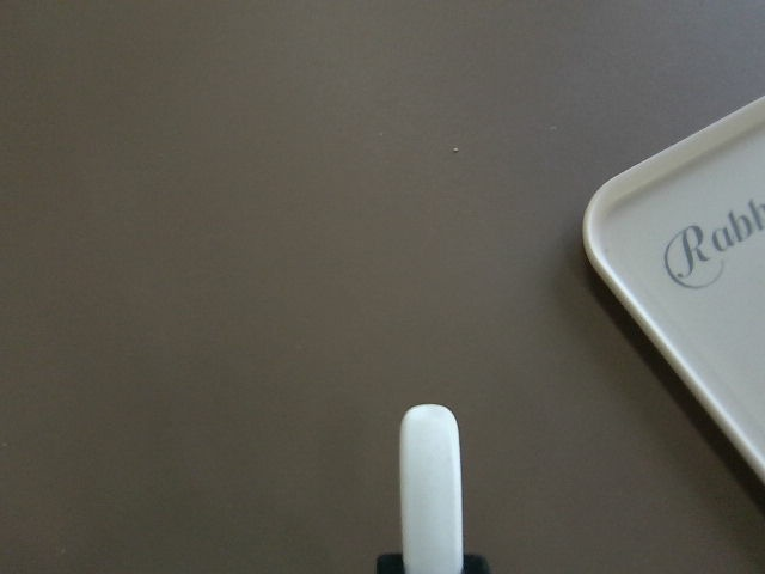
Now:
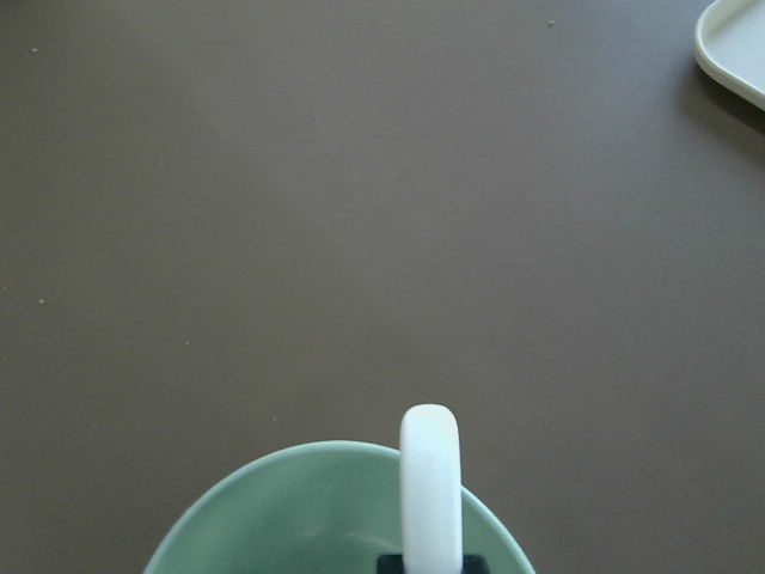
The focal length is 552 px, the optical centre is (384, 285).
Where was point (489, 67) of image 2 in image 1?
[372, 189]
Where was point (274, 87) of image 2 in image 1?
[156, 161]
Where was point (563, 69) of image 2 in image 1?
[445, 212]
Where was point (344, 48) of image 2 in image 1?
[238, 129]
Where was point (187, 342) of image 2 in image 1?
out of view
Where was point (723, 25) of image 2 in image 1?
[622, 201]
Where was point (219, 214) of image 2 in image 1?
[64, 301]
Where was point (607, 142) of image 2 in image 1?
[460, 314]
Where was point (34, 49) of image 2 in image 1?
out of view
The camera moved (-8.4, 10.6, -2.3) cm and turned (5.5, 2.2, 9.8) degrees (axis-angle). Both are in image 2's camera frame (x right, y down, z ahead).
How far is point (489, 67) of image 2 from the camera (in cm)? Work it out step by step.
Match in image 1: (372, 189)
Lens distortion: small
Corrected for the turn = (372, 189) rotated by (-5.5, -2.2, -9.8) degrees = (340, 248)
Shift in y = 248 - 67 = 181 px
Pixels from centre = 248 - 285 = -37 px
Depth = (focal length · move down - pixels from centre · move ahead) / shift = (552 · 10.6 - (-37) · (-2.3)) / 181 = (5851.2 - 85.1) / 181 = 5766.1 / 181 = 31.9 cm
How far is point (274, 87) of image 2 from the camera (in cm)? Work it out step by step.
Match in image 1: (156, 161)
Lens distortion: small
Corrected for the turn = (156, 161) rotated by (-5.5, -2.2, -9.8) degrees = (121, 256)
Shift in y = 256 - 87 = 169 px
Pixels from centre = 256 - 285 = -29 px
Depth = (focal length · move down - pixels from centre · move ahead) / shift = (552 · 10.6 - (-29) · (-2.3)) / 169 = (5851.2 - 66.7) / 169 = 5784.5 / 169 = 34.2 cm
